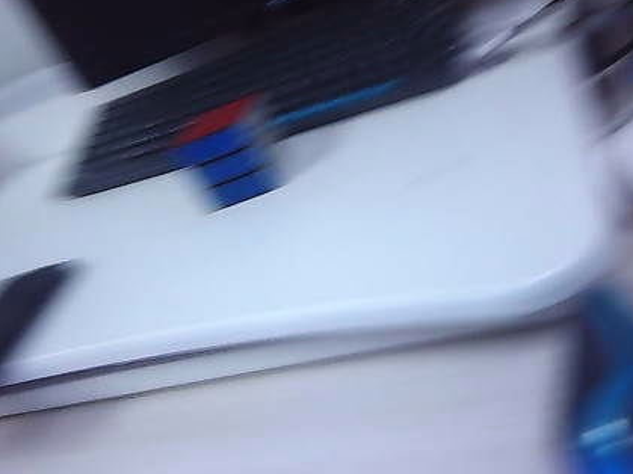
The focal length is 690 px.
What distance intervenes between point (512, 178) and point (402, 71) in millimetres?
193

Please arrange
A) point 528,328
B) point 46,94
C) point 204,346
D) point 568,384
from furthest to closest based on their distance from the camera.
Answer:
1. point 46,94
2. point 204,346
3. point 528,328
4. point 568,384

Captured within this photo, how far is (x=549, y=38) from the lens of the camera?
507 mm

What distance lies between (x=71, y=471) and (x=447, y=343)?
0.825 feet

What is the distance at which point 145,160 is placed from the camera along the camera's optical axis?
66.1 cm

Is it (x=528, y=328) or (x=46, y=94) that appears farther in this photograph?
(x=46, y=94)

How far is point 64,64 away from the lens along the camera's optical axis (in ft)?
2.419

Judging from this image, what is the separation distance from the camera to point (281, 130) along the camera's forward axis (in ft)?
1.920

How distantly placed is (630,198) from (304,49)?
0.344 m

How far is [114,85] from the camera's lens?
0.823 m

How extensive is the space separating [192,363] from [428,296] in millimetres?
177

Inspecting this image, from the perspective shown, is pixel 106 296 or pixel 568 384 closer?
pixel 568 384

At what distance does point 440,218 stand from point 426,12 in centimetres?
26.0

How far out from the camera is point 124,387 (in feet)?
1.540

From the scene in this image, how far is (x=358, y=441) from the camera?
0.349 metres

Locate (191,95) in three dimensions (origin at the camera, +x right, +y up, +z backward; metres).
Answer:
(-0.124, 0.140, -0.682)

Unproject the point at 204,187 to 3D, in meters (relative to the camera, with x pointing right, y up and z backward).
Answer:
(-0.084, 0.037, -0.516)

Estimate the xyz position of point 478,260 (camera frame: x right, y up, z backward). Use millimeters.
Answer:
(77, -11, -328)

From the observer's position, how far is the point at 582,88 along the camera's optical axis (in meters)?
0.422

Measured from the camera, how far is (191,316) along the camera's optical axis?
410 mm

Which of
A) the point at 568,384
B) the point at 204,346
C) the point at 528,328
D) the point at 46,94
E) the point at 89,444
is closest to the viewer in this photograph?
the point at 568,384

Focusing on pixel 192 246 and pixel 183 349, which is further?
pixel 192 246

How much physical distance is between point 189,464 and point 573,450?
229 millimetres
